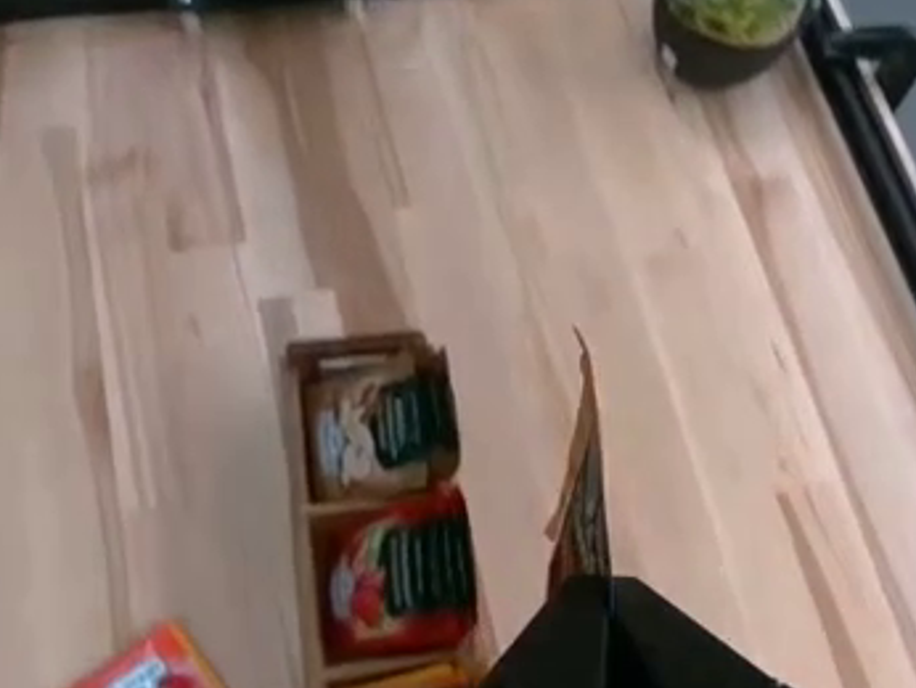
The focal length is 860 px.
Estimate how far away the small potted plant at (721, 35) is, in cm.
54.6
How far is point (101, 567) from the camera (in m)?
0.435
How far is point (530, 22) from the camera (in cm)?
58.8
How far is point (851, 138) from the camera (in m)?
0.589
